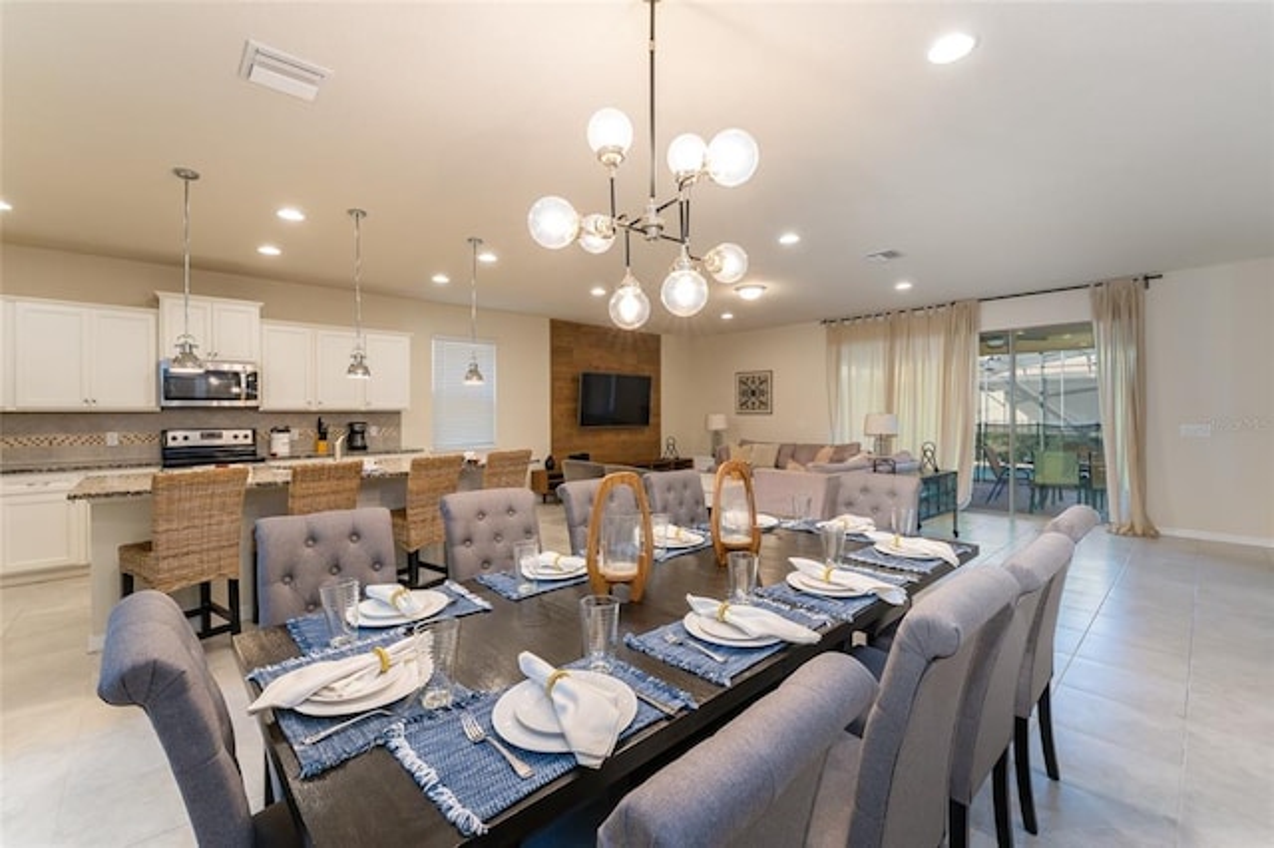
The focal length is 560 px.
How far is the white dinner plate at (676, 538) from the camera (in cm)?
235.7
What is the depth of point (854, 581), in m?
1.806
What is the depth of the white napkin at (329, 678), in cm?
113.8
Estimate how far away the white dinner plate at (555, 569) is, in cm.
190.9
